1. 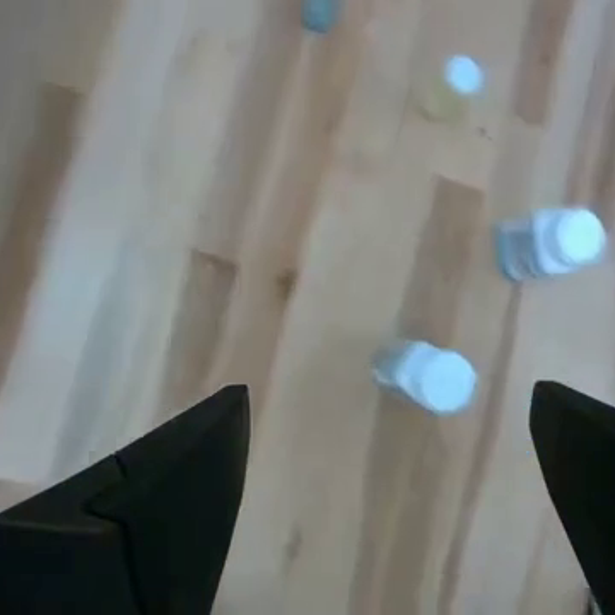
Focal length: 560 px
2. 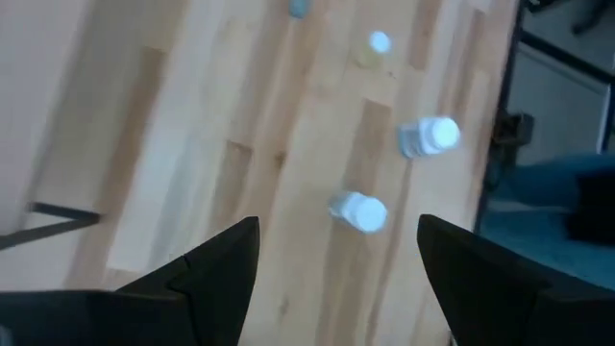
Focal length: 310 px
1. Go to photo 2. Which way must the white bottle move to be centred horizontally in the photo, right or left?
left
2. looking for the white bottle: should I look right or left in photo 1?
right
